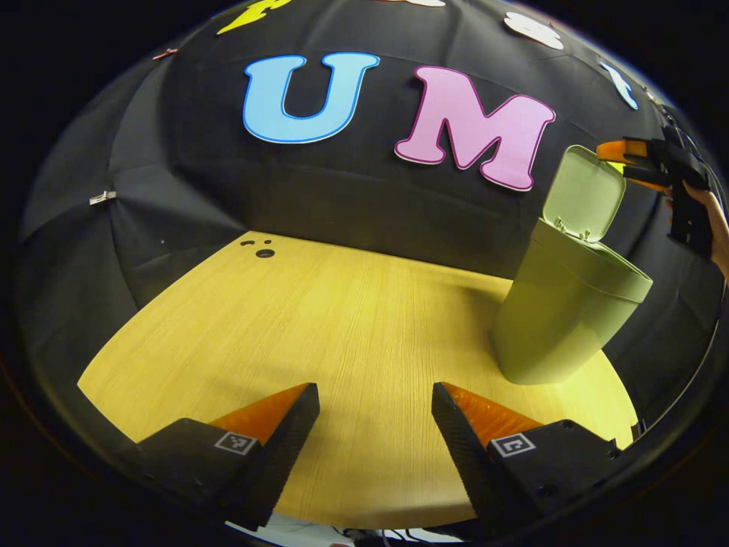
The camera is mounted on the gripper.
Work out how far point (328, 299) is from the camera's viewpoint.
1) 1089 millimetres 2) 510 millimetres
2
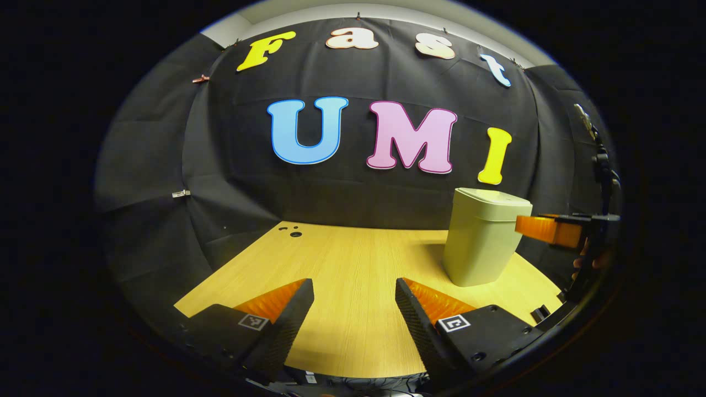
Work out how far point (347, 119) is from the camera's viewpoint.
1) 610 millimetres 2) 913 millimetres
1
